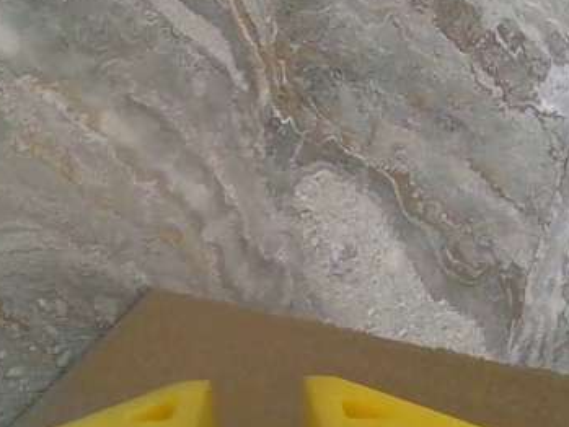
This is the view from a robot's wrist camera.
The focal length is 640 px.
Say which is more distant from the camera: pixel (75, 385) or pixel (253, 90).
Answer: Pixel (253, 90).
Let me check the distance from pixel (39, 101) to pixel (147, 414). Report lengths in centimetres.
Answer: 15.0 cm.
How far away from the viewer does pixel (132, 184) sit? Report lengths in centimetres.
Answer: 22.2 cm.
Could you work out the distance between pixel (253, 90) and pixel (31, 139)? Report lengths in centimetres.
Answer: 8.9 cm.
Estimate the real-world distance between pixel (75, 385) and pixel (124, 129). Report lengths in centimetres.
Answer: 8.6 cm.
Estimate the distance between the camera and pixel (124, 129). Report lengths in centimetres.
Answer: 22.0 cm.
